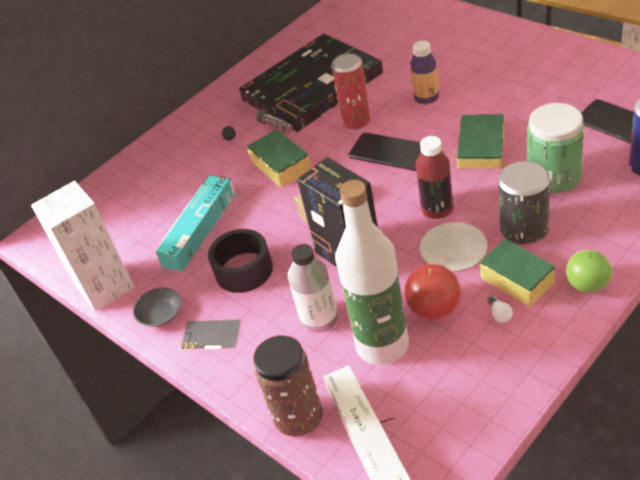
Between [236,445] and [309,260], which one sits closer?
[309,260]

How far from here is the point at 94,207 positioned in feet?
4.231

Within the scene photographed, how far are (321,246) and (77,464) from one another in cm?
96.3

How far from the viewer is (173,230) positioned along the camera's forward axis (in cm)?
144.0

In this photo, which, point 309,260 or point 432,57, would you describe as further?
point 432,57

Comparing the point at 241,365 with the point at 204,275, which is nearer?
the point at 241,365

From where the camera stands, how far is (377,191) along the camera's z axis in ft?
4.860

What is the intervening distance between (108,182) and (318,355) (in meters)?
0.594

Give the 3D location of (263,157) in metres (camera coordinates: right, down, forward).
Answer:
(-0.098, -0.144, 1.533)

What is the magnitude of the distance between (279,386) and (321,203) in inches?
12.07

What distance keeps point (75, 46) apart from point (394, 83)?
589 millimetres

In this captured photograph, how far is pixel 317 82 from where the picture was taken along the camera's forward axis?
1677 millimetres

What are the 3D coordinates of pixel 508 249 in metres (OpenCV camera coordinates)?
(0.276, 0.014, 1.289)

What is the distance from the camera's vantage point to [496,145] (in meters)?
1.469

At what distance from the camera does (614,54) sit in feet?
5.358

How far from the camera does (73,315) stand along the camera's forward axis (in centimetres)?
175.4

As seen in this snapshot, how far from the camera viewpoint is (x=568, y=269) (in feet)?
4.086
